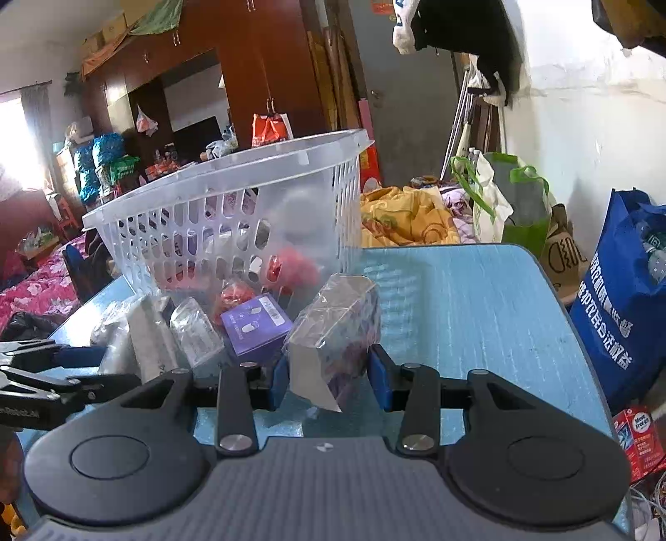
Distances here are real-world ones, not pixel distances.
The spot at (187, 157) and the spot at (195, 153) are 11 cm apart.
The actual distance between the spot at (547, 202) and the spot at (326, 86) is close to 213 cm.
The spot at (281, 343) appears at a camera distance of 17 cm.
The range from the camera to the spot at (195, 153) is 272 cm.
The camera is separated from the spot at (430, 145) by 234 cm.
The distance of the spot at (367, 295) from the spot at (281, 343) is about 6 cm.
From the look of it, the spot at (187, 157) is 274 cm from the camera.
Depth comparison of the spot at (547, 202) and the spot at (367, 295): the farther is the spot at (547, 202).
